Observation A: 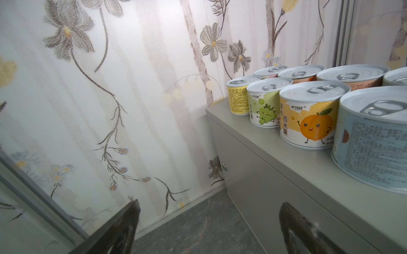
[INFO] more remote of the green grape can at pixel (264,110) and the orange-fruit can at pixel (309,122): The green grape can
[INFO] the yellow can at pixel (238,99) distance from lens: 0.298 metres
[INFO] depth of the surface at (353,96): 0.149 metres
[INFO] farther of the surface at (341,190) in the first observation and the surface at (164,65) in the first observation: The surface at (164,65) in the first observation
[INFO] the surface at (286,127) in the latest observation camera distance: 0.195 metres
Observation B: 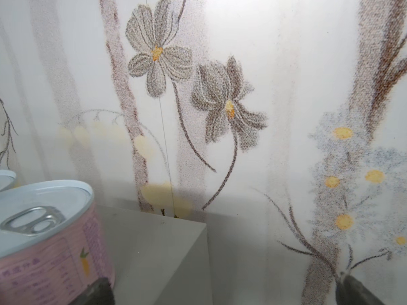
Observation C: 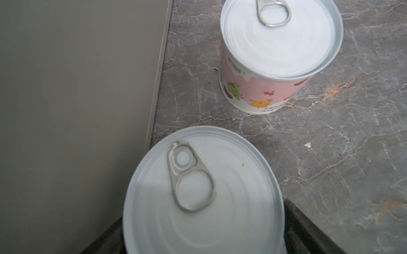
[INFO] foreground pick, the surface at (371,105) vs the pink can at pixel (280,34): The pink can at pixel (280,34)
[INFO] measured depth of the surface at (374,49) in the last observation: 0.146 metres
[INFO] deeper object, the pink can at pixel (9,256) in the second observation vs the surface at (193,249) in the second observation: The surface at (193,249) in the second observation
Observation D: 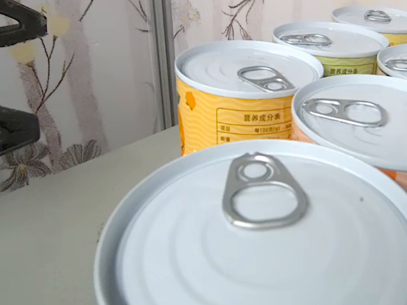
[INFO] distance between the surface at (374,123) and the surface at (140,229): 0.093 metres
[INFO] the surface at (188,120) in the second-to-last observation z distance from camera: 0.147 metres
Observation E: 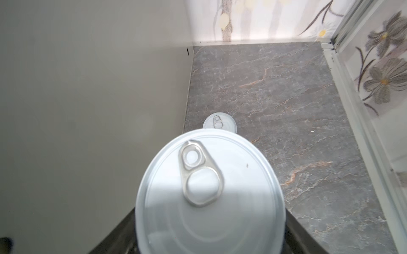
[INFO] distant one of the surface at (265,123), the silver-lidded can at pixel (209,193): The surface at (265,123)
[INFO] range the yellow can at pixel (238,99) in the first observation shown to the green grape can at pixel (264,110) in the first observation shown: 0.075 metres
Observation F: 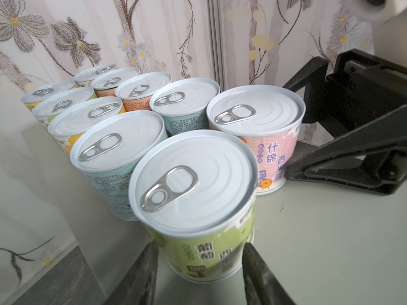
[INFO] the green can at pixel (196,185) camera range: 0.095 metres
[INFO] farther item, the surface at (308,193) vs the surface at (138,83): The surface at (138,83)
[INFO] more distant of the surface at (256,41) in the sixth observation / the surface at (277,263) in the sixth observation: The surface at (256,41) in the sixth observation
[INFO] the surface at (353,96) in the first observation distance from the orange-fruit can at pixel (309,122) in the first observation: 0.047 metres
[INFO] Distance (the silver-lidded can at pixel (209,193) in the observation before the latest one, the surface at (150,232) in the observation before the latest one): 0.031 metres
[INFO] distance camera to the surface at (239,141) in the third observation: 0.083 metres
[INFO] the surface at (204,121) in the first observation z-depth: 0.526 metres
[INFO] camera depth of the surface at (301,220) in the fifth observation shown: 0.287 metres
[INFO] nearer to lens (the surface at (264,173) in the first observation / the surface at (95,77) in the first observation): The surface at (264,173) in the first observation
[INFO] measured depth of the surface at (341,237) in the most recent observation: 0.120 metres
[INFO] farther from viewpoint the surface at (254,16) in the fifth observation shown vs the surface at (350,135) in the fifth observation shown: The surface at (254,16) in the fifth observation shown
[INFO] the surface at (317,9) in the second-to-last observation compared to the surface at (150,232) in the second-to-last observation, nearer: The surface at (150,232) in the second-to-last observation
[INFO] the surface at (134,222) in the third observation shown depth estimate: 0.071 metres
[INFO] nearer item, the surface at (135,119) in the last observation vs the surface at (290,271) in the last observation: The surface at (290,271) in the last observation
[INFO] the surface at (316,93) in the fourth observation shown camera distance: 0.156 metres
